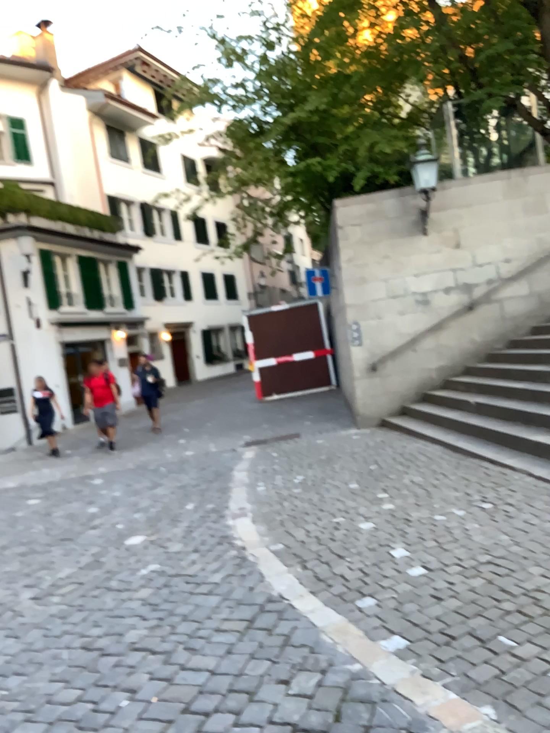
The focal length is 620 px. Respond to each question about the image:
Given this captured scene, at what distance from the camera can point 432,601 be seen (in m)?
3.15

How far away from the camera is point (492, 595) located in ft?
10.2

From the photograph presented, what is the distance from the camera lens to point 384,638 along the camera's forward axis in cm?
286

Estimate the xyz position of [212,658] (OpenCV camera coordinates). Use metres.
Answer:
(-0.29, 1.41, 2.91)

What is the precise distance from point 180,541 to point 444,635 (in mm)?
2598

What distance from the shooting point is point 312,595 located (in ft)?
11.4

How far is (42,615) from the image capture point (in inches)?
147

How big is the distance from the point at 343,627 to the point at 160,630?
998 mm

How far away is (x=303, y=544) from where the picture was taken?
4383 mm

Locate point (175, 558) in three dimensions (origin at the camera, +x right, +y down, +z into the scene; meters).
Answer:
(-0.72, 1.46, 4.51)

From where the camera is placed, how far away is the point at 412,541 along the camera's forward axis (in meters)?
4.03

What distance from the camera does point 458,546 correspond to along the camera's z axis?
12.5 ft

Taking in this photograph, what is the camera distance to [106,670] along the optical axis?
9.70 feet

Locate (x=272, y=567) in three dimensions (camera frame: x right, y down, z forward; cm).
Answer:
(-1, 137, 405)
